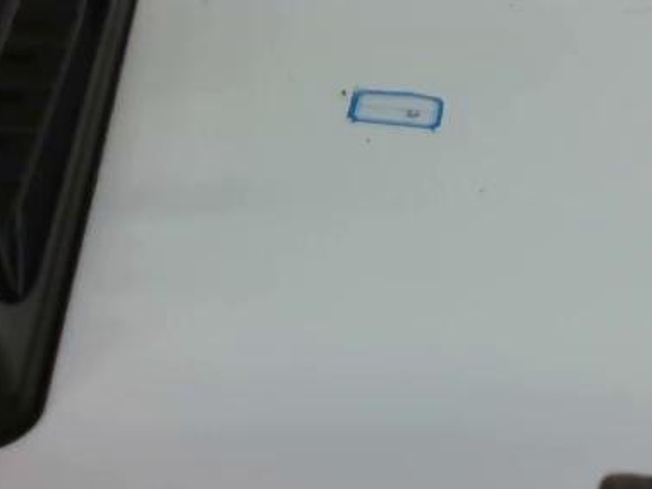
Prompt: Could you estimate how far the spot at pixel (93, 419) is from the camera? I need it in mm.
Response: 306 millimetres

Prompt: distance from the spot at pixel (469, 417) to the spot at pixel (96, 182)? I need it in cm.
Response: 16.5 centimetres

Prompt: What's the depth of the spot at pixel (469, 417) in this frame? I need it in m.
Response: 0.309 metres

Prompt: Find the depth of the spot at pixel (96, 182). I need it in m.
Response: 0.385 metres

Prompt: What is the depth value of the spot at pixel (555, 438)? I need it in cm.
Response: 30.5 centimetres

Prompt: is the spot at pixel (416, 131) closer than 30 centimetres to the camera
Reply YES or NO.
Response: NO

